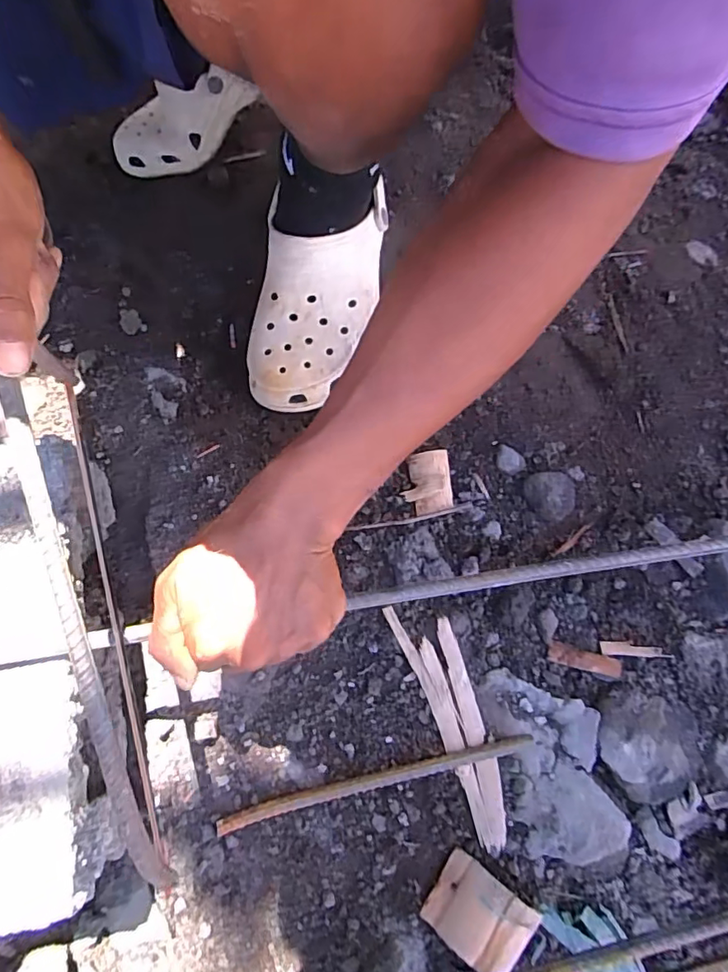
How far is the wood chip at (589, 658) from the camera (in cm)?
45.2
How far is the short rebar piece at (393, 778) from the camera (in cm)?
41.7
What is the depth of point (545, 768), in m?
0.41
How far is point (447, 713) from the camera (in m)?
0.43
